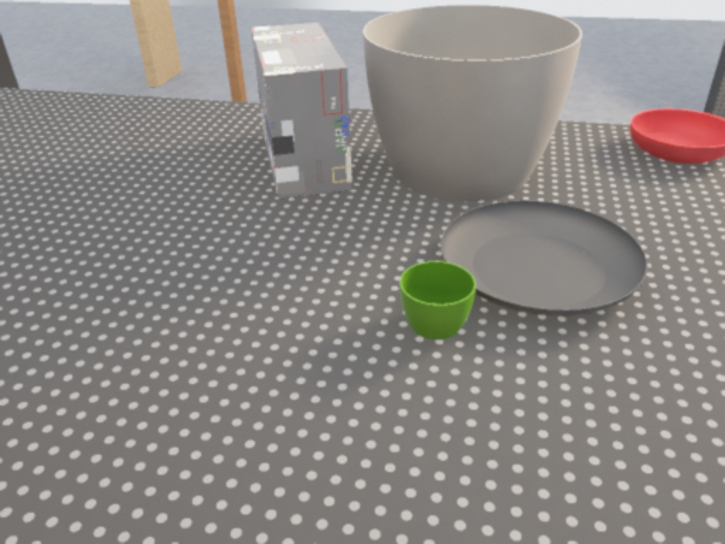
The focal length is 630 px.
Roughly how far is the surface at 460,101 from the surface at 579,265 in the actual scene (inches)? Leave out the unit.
7.0
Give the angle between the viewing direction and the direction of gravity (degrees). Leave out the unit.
55
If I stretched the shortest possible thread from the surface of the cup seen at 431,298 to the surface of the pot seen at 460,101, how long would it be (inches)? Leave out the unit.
6.0
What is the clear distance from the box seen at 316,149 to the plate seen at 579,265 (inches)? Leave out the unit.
5.5
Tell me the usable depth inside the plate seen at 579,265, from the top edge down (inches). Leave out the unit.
0.8
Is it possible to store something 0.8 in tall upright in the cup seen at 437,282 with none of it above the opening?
Yep
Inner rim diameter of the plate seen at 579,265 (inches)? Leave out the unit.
6.6
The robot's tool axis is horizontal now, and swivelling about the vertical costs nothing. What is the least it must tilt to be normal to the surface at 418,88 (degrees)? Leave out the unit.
5
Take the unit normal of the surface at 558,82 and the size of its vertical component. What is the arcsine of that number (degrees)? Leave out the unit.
5
